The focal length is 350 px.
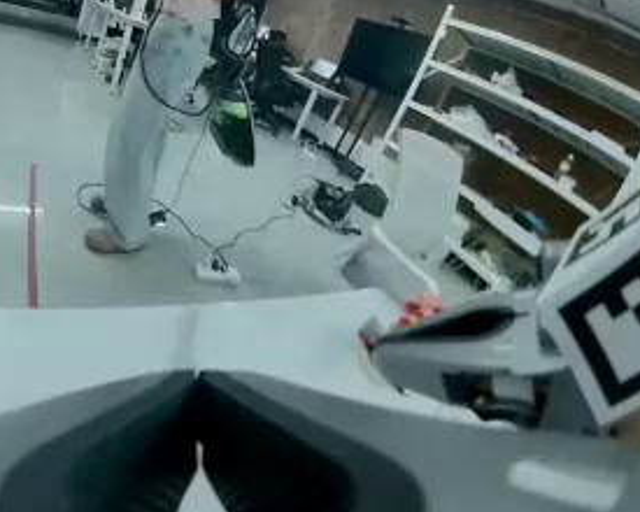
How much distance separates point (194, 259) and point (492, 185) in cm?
287.0

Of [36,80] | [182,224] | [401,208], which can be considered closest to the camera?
[401,208]

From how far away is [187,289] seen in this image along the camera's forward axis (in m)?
1.273

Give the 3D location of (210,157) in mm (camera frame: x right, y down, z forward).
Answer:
(-794, -741, 2474)

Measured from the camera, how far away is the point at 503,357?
0.604 feet

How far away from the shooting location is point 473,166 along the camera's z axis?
10.978 ft

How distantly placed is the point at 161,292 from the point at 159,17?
956 mm

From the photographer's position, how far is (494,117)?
10.786 ft

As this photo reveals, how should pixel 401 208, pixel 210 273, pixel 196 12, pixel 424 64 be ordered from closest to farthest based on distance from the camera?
pixel 196 12 → pixel 401 208 → pixel 210 273 → pixel 424 64

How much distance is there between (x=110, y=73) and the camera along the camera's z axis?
2898 mm

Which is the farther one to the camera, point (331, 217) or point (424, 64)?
point (424, 64)

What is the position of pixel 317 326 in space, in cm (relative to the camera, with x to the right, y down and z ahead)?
(-0.2, 15.3, 78.3)

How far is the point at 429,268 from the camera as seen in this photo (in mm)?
2865

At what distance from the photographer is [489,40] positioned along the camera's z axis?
282.8 centimetres

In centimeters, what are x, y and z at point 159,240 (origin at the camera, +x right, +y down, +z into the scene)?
(-67.4, -5.2, 139.2)

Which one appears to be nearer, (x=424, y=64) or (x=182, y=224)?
(x=182, y=224)

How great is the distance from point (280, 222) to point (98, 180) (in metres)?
1.103

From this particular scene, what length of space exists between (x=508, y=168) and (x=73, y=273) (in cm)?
344.9

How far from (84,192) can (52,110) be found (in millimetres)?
1080

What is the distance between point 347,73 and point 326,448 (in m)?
4.441

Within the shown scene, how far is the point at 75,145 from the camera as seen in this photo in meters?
1.596

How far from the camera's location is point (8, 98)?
1.551 metres

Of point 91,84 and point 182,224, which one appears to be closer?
point 182,224
